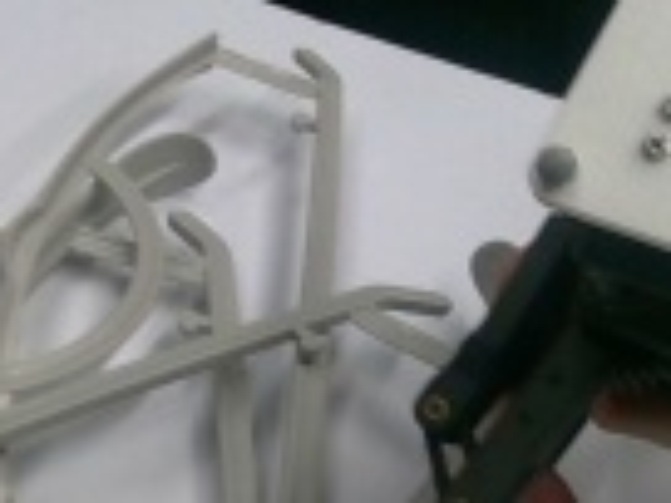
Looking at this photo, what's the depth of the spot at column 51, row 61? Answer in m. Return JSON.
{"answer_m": 0.486}
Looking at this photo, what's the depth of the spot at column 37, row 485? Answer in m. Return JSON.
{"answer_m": 0.291}
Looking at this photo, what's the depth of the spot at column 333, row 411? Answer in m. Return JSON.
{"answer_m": 0.344}
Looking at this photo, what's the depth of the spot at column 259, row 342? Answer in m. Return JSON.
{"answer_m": 0.332}
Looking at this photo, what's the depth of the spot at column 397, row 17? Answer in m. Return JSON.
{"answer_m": 1.076}
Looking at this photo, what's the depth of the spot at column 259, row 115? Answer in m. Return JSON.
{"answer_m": 0.488}
